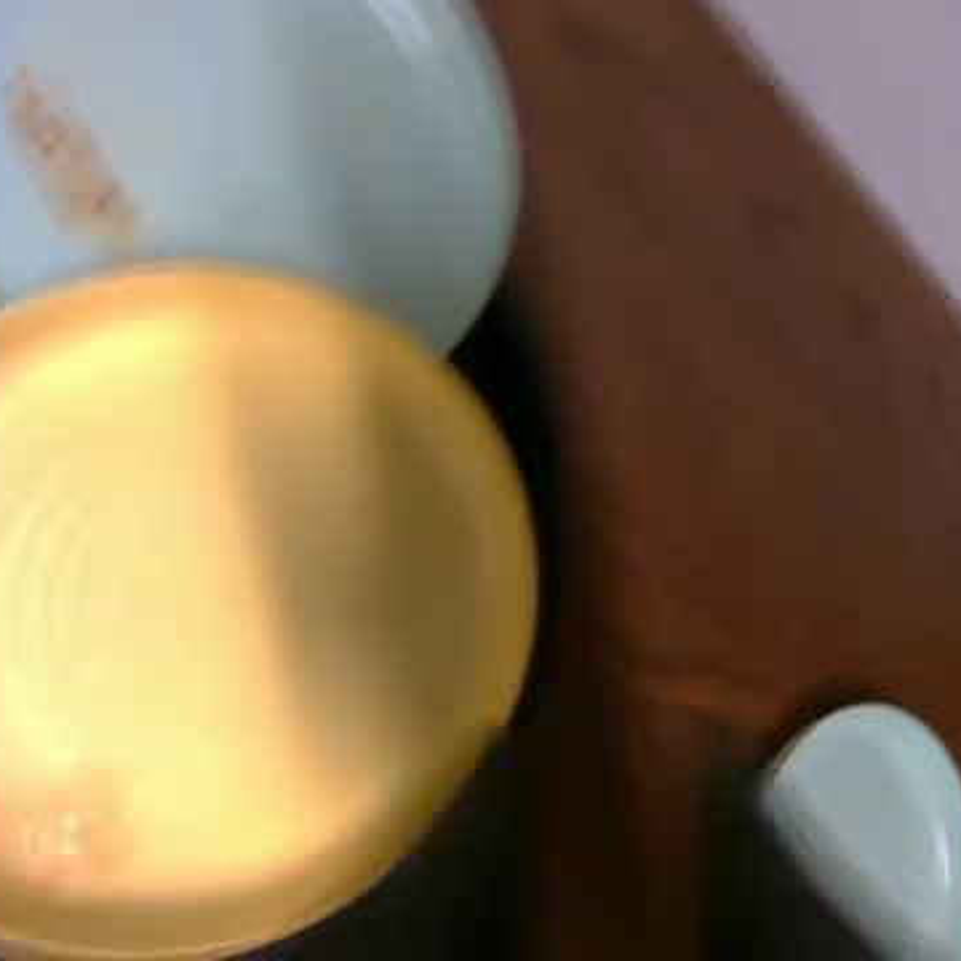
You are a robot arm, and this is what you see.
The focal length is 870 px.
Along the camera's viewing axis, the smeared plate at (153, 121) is 25.8 centimeters out.
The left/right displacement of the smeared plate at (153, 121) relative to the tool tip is 13.4 centimeters left.
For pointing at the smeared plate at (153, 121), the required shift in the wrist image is up.
